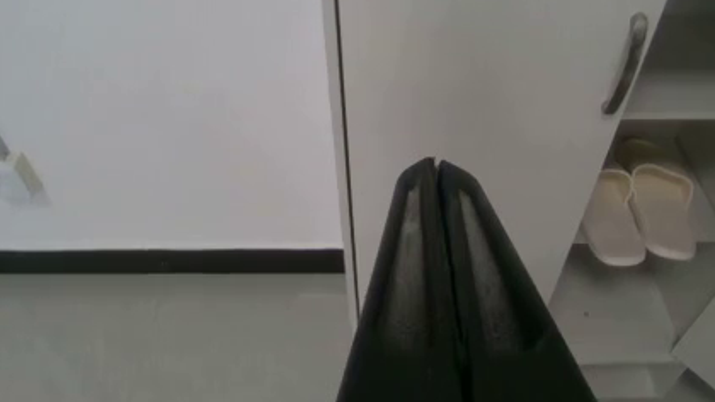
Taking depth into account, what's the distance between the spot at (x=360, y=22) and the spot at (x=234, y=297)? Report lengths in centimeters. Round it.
78
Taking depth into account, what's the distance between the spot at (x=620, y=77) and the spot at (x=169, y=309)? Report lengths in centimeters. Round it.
89
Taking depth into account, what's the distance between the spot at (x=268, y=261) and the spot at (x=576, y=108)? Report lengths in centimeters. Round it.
74
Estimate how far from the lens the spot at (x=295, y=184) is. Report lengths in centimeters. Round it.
94
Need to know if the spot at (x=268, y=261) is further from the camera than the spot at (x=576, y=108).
yes
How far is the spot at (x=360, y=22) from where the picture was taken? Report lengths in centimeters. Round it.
41
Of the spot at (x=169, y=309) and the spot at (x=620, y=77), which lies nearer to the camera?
spot at (x=620, y=77)
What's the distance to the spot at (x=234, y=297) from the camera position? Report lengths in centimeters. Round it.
108
